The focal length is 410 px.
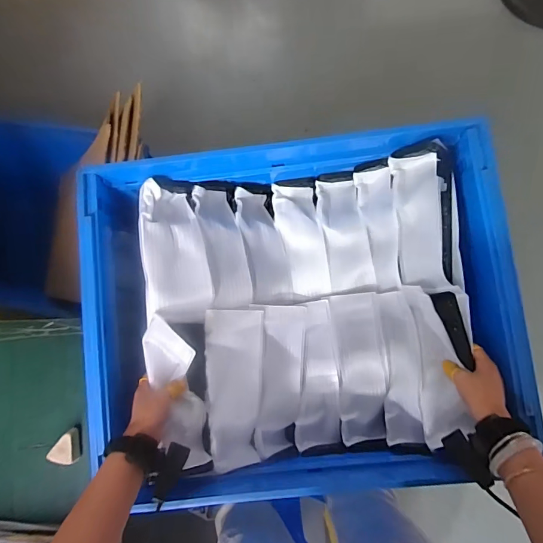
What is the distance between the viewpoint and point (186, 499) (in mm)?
562

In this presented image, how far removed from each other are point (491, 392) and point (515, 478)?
0.100 meters

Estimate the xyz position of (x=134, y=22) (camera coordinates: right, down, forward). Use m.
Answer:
(-0.557, -1.015, 1.658)

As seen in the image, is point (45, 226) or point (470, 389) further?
point (45, 226)

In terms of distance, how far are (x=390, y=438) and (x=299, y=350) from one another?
0.205 meters

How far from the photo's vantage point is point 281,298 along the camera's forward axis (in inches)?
29.18

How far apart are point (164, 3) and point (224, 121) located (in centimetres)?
50.9

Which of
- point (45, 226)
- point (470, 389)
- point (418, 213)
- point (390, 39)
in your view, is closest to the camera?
point (470, 389)

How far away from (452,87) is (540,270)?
110.6 centimetres

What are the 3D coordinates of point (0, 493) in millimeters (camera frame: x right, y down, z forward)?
(-428, 351, 642)

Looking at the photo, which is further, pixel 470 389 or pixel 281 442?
pixel 281 442

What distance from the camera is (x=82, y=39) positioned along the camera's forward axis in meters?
1.659

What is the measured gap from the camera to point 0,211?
1345 mm

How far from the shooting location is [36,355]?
66.9cm

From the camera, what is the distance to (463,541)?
129.2 cm

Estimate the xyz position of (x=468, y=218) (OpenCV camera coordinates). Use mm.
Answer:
(302, -81, 624)

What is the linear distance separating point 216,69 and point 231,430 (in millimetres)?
1638

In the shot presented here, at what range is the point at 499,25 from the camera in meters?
1.635

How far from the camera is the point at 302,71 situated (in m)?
1.781

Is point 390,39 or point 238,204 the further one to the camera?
point 390,39

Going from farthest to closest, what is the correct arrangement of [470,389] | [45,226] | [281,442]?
[45,226]
[281,442]
[470,389]

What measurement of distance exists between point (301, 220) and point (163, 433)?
421 millimetres

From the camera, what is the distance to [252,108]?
1882mm
